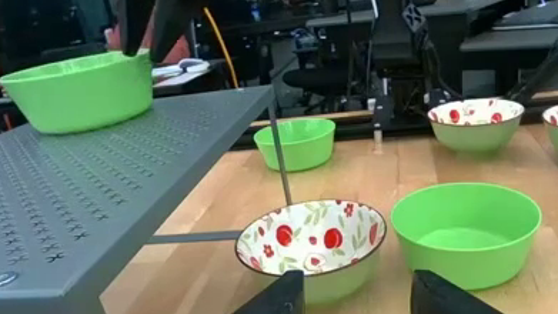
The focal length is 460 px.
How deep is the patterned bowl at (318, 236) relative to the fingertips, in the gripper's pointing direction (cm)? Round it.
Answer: 30 cm
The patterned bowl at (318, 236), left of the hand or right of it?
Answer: Left
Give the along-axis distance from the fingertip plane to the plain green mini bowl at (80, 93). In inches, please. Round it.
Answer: 10 in
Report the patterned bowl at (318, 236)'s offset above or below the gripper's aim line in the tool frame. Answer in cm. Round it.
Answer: Down by 11 cm
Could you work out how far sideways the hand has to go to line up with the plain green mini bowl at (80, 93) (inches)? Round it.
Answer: Left by 7 in
